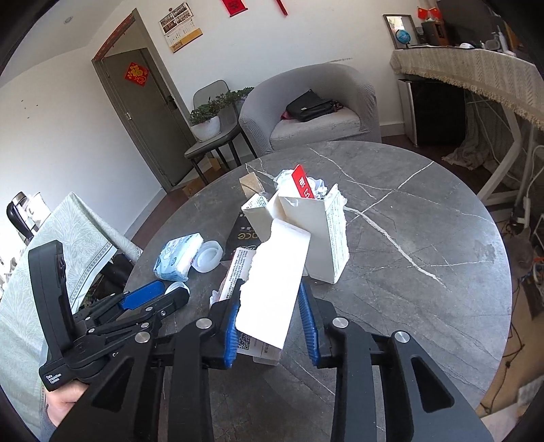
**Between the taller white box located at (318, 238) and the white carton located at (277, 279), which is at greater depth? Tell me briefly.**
The taller white box.

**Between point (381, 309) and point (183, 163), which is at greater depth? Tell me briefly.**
Point (183, 163).

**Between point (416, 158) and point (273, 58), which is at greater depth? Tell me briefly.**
Point (273, 58).

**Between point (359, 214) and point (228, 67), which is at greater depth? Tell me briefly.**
Point (228, 67).

